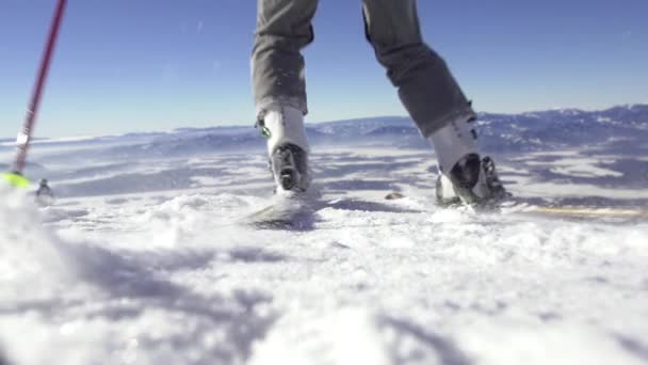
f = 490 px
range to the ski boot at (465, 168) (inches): 58.7
